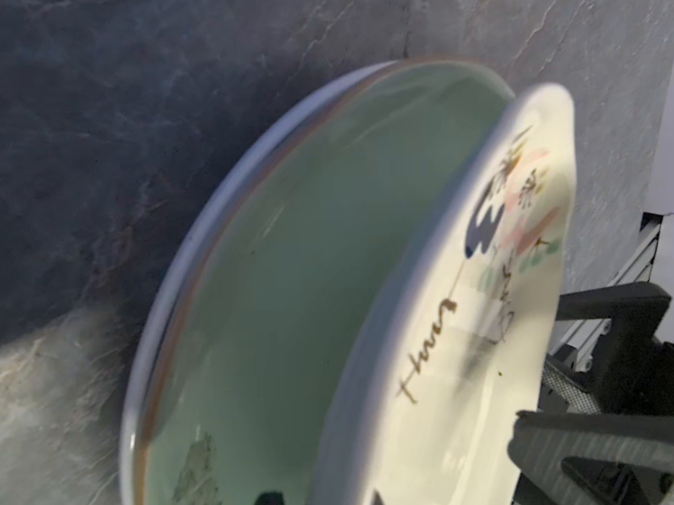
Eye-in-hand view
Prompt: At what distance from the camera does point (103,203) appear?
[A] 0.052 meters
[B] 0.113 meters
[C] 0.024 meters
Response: [B]

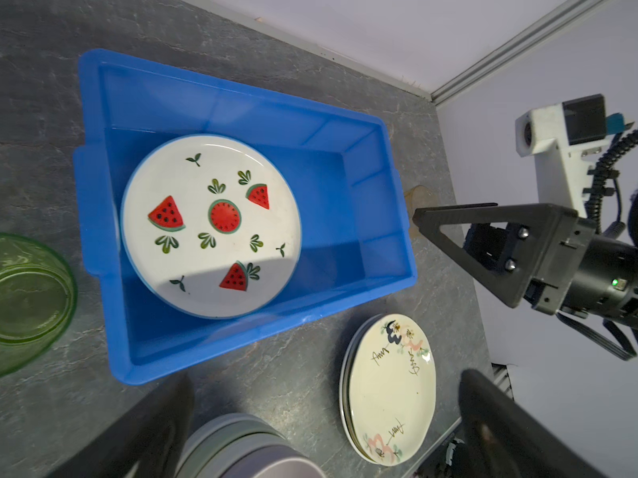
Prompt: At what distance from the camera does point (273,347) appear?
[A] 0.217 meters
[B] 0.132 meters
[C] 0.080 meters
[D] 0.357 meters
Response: [D]

